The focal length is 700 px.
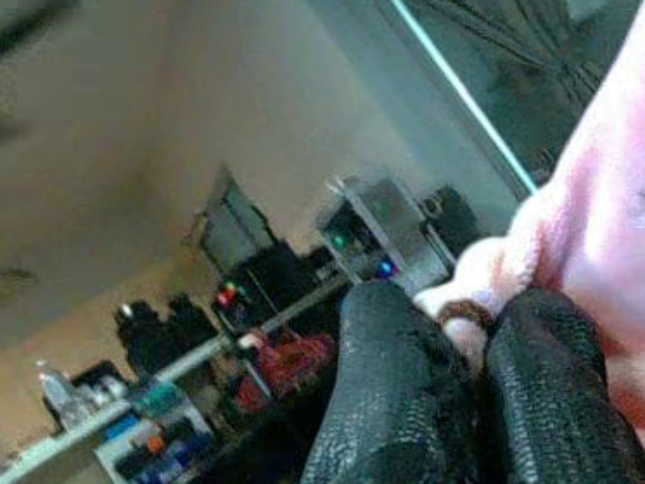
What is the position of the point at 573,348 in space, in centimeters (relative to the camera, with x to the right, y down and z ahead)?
(3.1, 1.3, 8.2)

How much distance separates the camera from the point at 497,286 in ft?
0.320

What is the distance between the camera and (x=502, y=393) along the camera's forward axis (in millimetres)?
69

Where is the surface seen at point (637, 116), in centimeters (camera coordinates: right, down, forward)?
(4.0, -1.6, 8.5)

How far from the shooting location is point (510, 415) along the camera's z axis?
66 mm

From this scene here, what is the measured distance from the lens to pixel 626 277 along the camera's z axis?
3.41 inches

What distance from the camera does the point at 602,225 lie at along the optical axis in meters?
0.088

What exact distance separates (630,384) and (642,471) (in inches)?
1.23

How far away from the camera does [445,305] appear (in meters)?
0.095

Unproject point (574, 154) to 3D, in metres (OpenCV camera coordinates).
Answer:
(0.035, -0.012, 0.094)

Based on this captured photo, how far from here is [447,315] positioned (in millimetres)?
92

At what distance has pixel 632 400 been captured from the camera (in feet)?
0.288

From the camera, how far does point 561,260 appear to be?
0.094 meters
